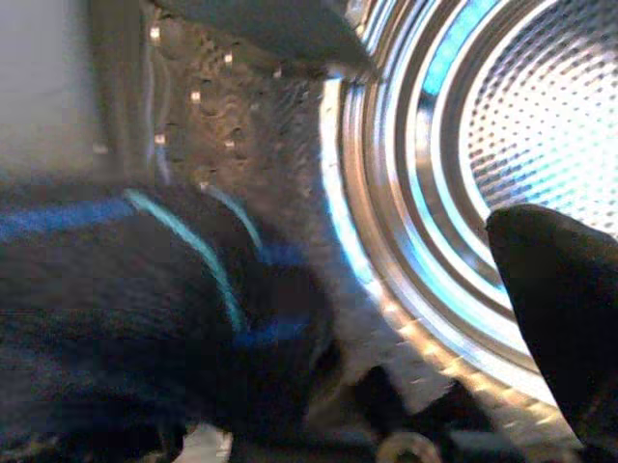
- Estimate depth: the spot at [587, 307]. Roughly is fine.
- 7 cm.
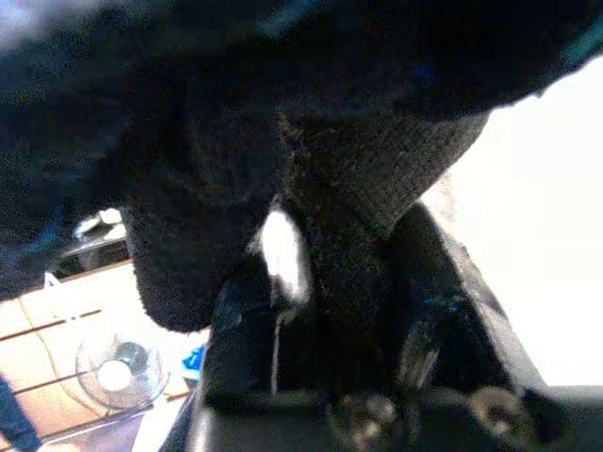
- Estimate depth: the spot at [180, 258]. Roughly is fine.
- 6 cm.
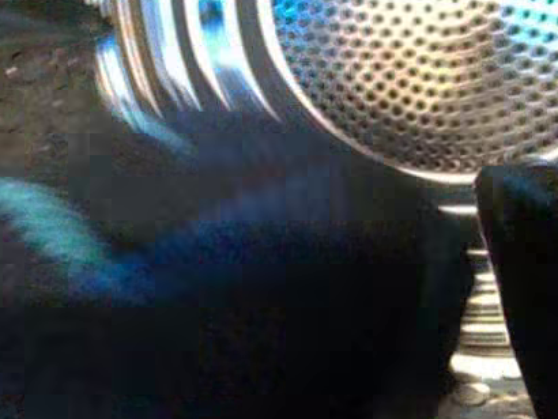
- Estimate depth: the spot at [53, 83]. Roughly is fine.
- 43 cm.
